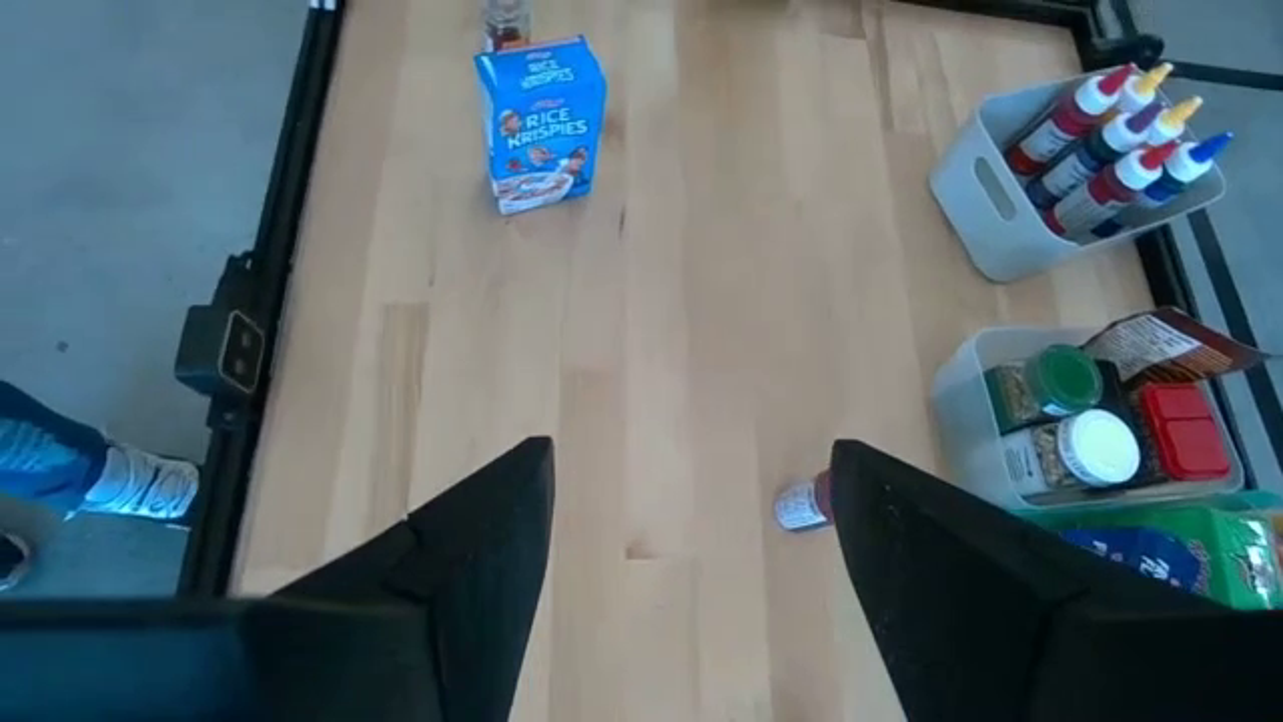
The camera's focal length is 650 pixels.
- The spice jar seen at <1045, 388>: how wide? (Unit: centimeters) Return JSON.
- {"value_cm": 4.1}
